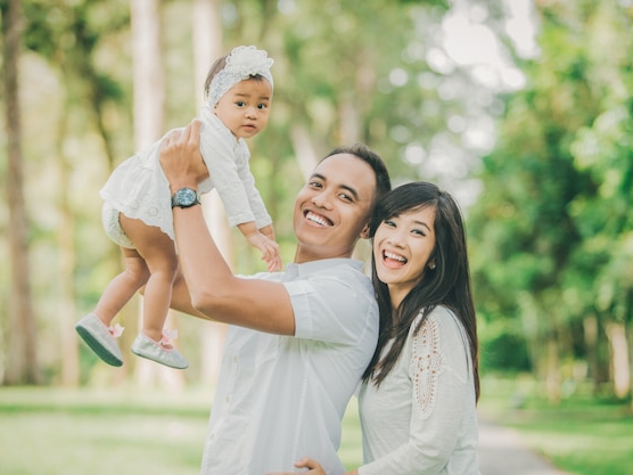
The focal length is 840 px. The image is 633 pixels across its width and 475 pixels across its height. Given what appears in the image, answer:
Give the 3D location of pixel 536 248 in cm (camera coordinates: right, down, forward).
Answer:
(548, 28, 2091)

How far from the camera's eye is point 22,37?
22276 mm

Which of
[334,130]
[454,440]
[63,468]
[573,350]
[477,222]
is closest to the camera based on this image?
[454,440]

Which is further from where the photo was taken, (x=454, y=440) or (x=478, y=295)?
(x=478, y=295)

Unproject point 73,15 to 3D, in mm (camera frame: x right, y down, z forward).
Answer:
(-7084, -6471, 24510)

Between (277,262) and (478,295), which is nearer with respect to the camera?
(277,262)

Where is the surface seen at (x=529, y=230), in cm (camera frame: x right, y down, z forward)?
(520, -17, 2046)

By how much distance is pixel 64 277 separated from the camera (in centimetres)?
3017

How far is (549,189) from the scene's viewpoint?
19227 millimetres

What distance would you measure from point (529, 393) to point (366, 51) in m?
21.0

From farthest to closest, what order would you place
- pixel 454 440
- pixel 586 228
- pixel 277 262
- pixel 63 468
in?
pixel 586 228 → pixel 63 468 → pixel 277 262 → pixel 454 440

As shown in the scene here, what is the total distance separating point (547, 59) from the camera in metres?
17.8

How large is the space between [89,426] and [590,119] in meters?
12.1

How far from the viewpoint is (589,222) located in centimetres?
1671

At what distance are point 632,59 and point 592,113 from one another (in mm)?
9459

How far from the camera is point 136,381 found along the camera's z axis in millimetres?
20850

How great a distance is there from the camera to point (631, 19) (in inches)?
425

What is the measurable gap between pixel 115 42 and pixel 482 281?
45.9 ft

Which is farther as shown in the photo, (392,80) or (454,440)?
(392,80)

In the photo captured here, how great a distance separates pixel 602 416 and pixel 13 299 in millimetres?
15189

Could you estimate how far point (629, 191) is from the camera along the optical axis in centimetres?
1024

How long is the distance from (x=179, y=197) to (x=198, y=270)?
32cm

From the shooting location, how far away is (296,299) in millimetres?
2834
